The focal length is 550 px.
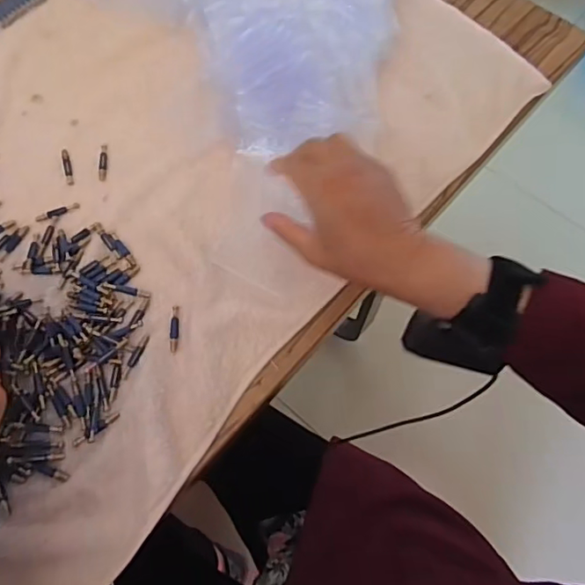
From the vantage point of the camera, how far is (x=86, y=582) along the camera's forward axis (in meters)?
0.38

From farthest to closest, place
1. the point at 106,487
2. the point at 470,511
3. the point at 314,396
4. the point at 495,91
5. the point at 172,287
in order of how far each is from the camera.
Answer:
the point at 470,511 → the point at 314,396 → the point at 495,91 → the point at 172,287 → the point at 106,487

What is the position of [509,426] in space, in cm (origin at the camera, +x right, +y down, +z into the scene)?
(48.0, 29.6, 123.1)

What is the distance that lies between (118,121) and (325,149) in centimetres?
24.4

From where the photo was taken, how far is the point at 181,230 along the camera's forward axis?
485 millimetres

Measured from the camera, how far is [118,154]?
52.0 centimetres

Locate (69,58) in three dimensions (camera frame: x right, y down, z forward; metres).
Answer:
(-0.234, -0.245, 0.562)

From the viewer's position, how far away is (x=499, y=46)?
0.54 metres

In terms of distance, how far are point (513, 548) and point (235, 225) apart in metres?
1.13

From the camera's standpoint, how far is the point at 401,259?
366mm

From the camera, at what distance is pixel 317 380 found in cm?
117.0

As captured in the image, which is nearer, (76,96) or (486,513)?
(76,96)

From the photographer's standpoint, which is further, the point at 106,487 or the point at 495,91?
the point at 495,91

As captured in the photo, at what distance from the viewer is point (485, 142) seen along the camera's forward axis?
51.6 centimetres

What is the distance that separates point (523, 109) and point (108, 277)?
422mm

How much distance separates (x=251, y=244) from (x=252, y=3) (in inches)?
9.09

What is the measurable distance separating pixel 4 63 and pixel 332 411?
0.88 m

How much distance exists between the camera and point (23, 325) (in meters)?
0.44

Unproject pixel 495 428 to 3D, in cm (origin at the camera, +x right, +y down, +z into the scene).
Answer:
(45.6, 30.7, 124.9)

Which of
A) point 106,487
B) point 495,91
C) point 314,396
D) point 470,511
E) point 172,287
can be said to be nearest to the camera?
point 106,487

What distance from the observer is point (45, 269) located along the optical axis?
1.541ft

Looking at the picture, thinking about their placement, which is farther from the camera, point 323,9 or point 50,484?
point 323,9

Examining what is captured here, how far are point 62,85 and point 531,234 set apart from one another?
1241mm
